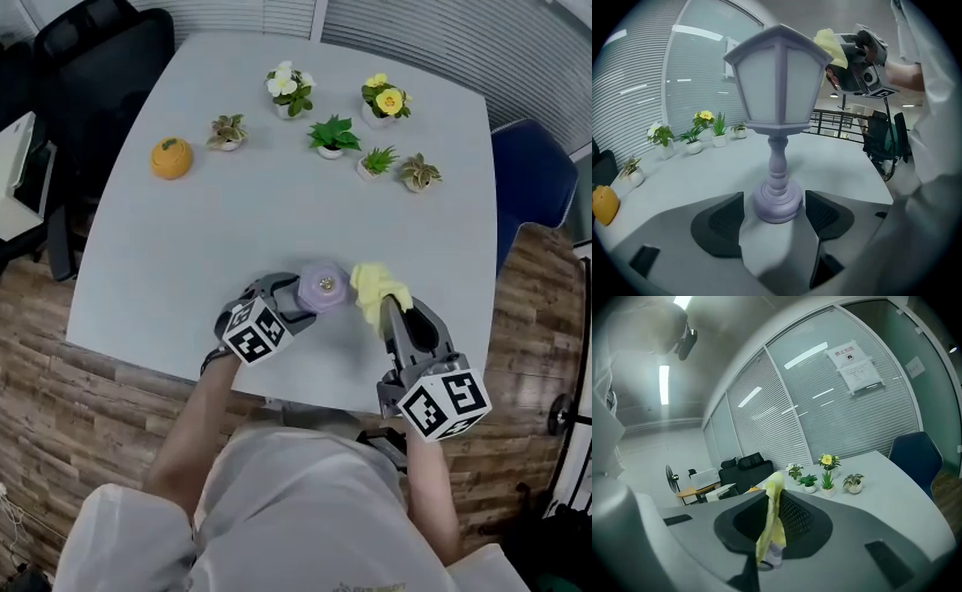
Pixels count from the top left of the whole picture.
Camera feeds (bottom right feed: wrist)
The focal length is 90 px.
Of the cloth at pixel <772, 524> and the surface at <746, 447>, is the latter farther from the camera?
yep
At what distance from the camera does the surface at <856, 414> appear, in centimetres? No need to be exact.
62 cm.
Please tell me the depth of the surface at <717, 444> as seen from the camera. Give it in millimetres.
Around 2212 mm.
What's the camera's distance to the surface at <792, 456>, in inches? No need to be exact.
Depth: 40 in.
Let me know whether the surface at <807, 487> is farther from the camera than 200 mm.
yep
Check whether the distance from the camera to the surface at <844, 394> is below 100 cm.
yep
